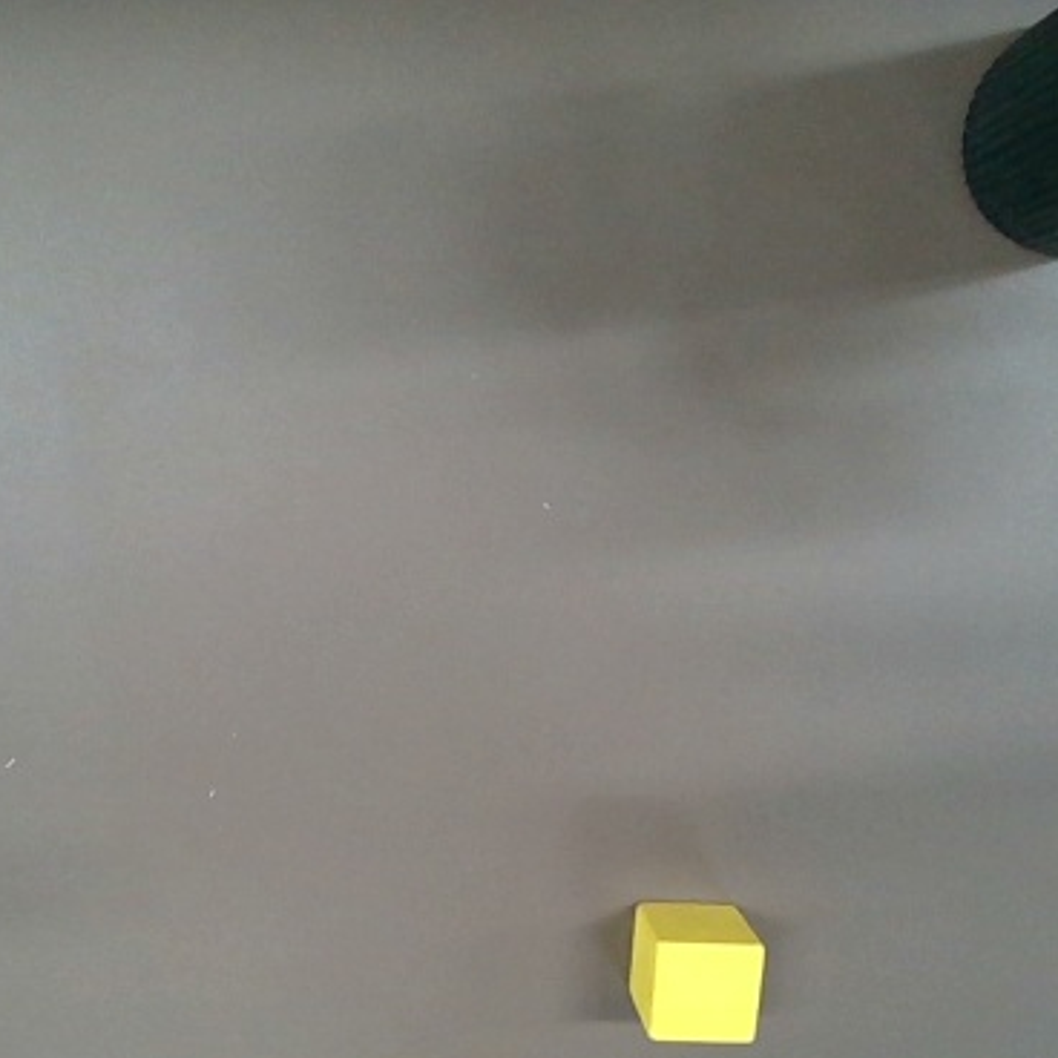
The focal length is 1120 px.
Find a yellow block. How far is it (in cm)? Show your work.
Location: (697, 973)
Opposite edges: (697, 901), (697, 1042)
Size in pixels = 1042 - 901 = 141 px
Actual size ≈ 6.8 cm
Depth = focal length * actual size / size in pixels = 1120 * 6.8 / 141 = 54.0 cm
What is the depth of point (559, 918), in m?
0.554
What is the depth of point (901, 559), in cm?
51.4
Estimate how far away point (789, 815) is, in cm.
54.0
